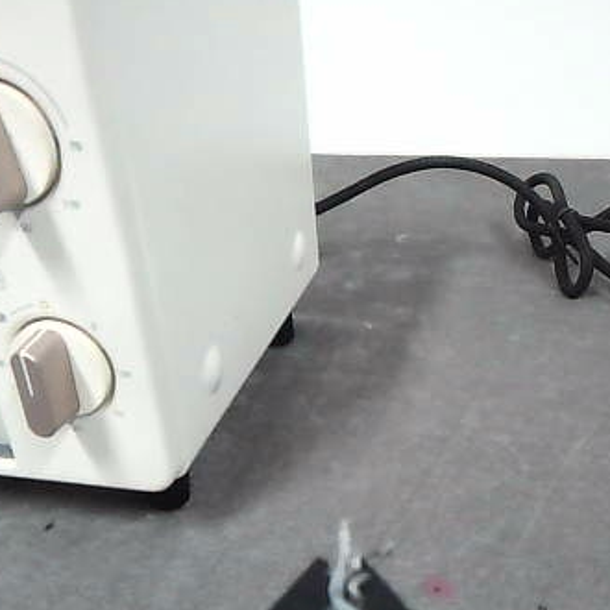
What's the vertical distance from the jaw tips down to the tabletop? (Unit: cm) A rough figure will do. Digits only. 12
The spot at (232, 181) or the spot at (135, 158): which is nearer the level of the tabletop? spot at (232, 181)
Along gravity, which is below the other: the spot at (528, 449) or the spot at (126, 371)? spot at (528, 449)
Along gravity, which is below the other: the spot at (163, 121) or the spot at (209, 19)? spot at (163, 121)
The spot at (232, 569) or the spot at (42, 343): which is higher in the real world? spot at (42, 343)
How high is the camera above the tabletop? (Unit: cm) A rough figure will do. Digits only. 22
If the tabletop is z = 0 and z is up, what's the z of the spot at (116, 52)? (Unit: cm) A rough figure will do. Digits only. 17
